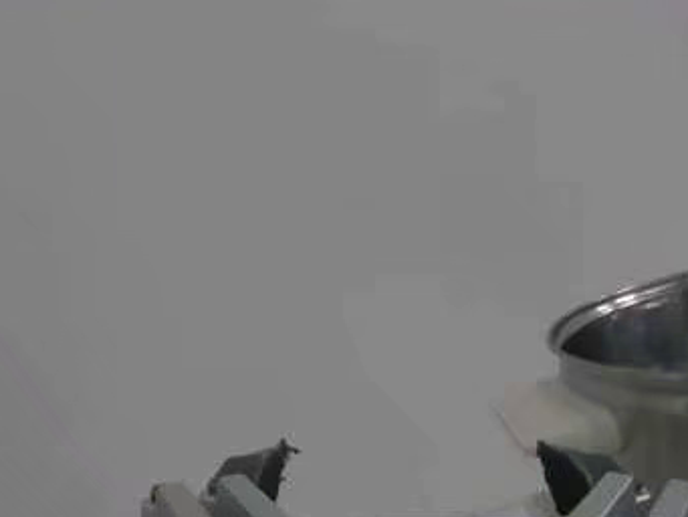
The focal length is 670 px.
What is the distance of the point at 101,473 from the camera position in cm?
63.6

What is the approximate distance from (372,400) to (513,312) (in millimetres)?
160

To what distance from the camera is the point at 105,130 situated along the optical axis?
0.607 m

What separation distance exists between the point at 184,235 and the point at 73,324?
133 millimetres

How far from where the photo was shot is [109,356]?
62.6cm

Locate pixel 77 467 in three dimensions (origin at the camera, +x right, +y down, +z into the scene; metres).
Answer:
(-0.255, 0.201, 0.636)

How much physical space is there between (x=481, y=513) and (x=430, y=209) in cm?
30.4

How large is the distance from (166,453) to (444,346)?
0.939 ft

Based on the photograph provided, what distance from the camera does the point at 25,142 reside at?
1.993 ft

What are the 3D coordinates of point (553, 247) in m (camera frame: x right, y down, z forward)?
(0.199, -0.010, 0.619)

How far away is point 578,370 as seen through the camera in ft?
1.026

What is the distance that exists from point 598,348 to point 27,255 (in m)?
0.497

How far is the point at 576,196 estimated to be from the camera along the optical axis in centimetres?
61.5

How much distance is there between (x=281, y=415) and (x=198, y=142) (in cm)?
26.3

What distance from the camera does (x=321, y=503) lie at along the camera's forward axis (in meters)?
0.640

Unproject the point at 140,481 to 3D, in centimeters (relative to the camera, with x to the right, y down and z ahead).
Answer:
(-19.6, 21.6, 63.7)

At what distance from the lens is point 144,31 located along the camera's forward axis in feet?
1.967

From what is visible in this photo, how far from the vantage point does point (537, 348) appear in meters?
0.630
